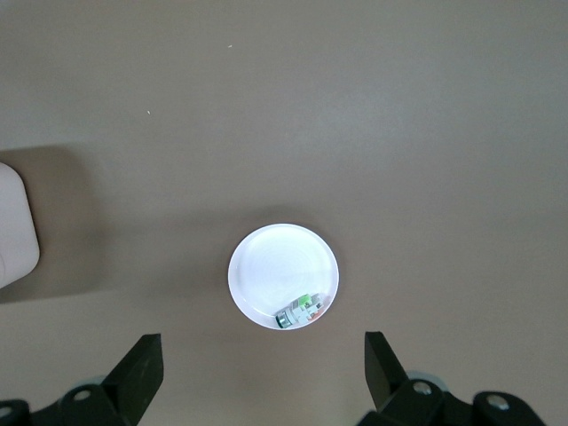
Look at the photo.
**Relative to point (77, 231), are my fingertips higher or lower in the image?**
Lower

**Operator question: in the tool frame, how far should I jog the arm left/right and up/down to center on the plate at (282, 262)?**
0.9 cm to the right, 7.0 cm down

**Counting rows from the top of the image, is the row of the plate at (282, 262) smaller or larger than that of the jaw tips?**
Smaller

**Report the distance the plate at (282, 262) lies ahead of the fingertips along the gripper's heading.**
41.5 cm

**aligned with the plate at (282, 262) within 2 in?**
No

